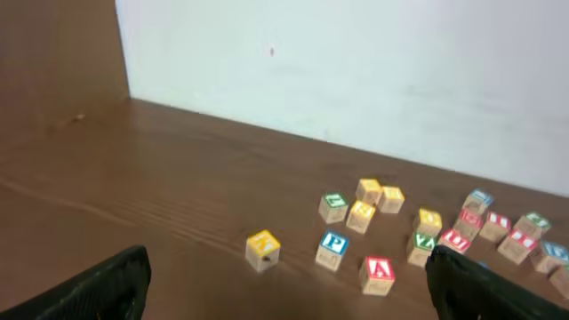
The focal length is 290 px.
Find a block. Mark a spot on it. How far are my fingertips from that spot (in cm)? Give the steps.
Where the fingertips would meet: at (284, 262), depth ≈ 9.5 cm
Block: at (379, 274), depth ≈ 32.4 cm
Forward = object depth − fingertip depth = 32.4 − 9.5 = 22.9 cm
Right of the fingertips ≈ 10.5 cm
Down from the fingertips ≈ 9.5 cm
Distance = √(forward² + right² + down²) = √(22.9² + 10.5² + 9.5²) = 26.9 cm
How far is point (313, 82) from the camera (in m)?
0.587
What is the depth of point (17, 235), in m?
0.340
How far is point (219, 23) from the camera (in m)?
0.577
